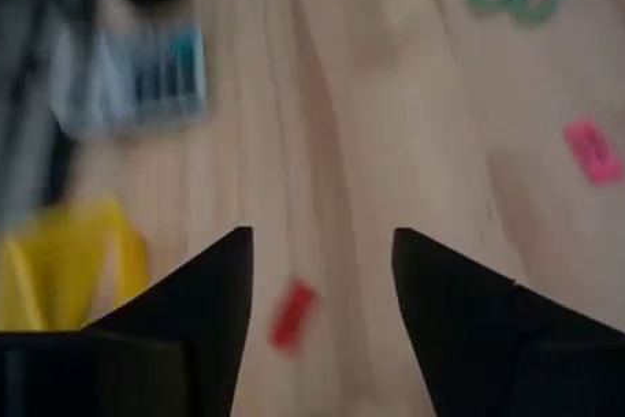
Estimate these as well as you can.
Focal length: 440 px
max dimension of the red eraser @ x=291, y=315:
5 cm
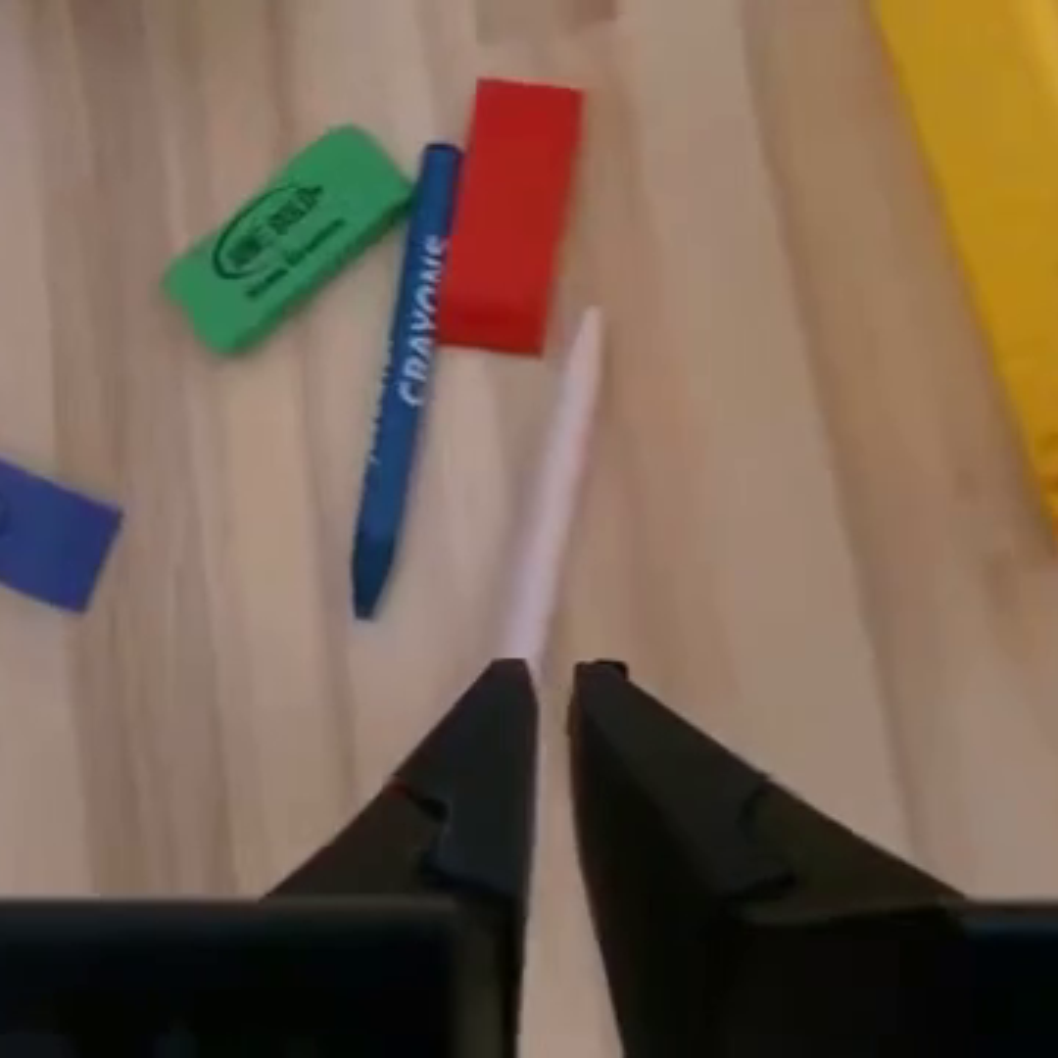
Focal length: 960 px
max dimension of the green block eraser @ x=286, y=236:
5 cm
